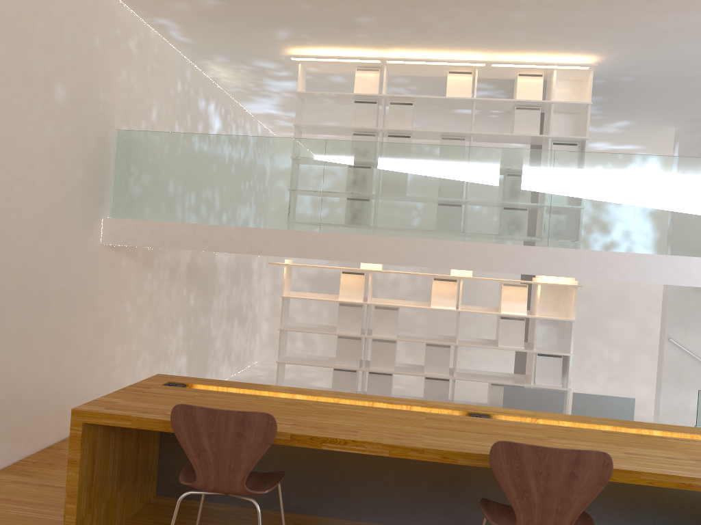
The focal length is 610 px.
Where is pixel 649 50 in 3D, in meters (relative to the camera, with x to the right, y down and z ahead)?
(2.65, -1.88, 5.38)

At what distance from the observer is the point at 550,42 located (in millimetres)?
5369

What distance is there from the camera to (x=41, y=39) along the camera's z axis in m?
4.15

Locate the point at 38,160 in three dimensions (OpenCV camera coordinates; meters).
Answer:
(-2.17, -0.71, 4.22)

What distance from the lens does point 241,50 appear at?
6182 mm

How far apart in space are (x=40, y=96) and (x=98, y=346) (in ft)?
6.95

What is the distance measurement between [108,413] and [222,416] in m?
0.51

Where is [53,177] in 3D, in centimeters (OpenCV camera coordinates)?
(-215, -62, 439)

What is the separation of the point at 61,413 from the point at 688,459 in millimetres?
4301

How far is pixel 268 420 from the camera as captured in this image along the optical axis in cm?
212

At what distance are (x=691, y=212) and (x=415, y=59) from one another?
279 cm

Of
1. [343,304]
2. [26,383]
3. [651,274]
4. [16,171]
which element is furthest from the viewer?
[343,304]

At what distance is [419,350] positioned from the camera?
33.1ft

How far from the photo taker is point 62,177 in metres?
4.51

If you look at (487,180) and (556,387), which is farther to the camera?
(556,387)

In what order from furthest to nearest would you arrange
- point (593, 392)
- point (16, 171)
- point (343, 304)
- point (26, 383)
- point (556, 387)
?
point (593, 392) > point (343, 304) > point (556, 387) > point (26, 383) > point (16, 171)

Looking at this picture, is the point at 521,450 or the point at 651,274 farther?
the point at 651,274

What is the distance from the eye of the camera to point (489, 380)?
588 centimetres

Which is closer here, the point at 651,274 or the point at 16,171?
the point at 16,171

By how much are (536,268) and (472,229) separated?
575mm

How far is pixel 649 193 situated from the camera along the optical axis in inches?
184

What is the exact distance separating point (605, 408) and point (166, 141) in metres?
4.14

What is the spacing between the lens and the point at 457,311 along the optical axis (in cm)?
586
